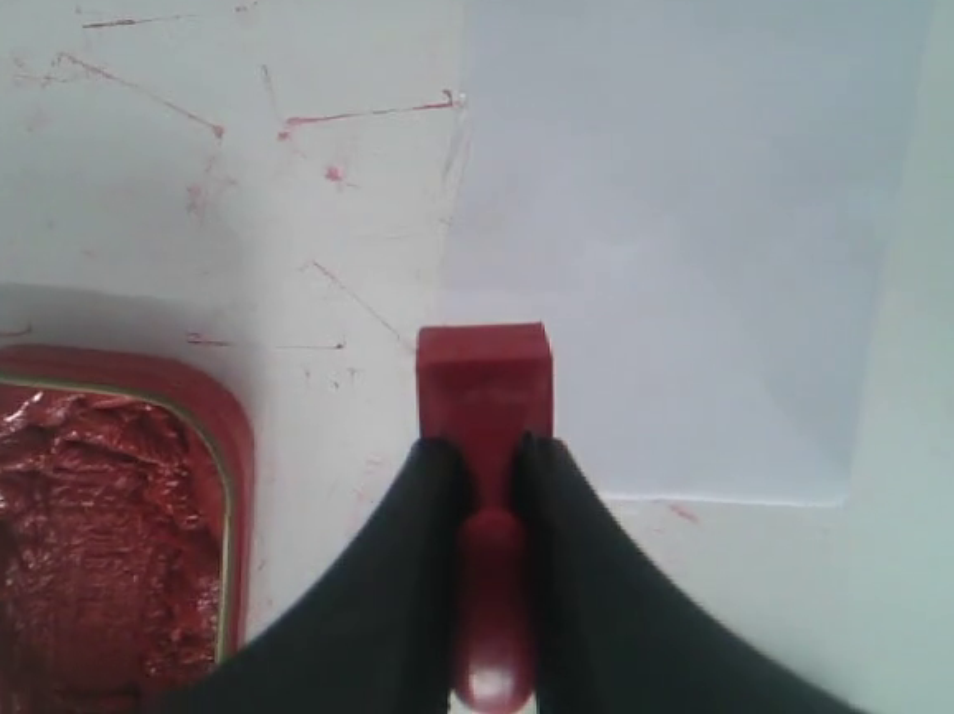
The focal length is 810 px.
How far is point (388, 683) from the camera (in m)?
0.062
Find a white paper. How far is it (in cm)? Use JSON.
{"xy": [694, 91], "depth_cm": 18.1}
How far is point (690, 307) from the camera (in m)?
0.194
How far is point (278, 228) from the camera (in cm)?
19.1
